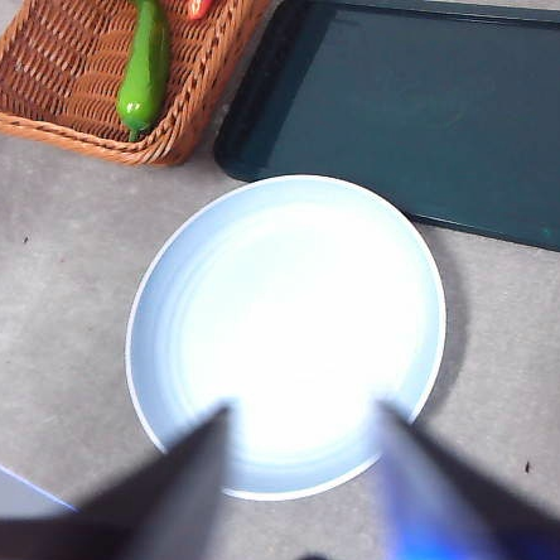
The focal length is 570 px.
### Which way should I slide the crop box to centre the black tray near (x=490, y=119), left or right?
Right.

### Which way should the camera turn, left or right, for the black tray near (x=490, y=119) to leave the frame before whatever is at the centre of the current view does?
Left.

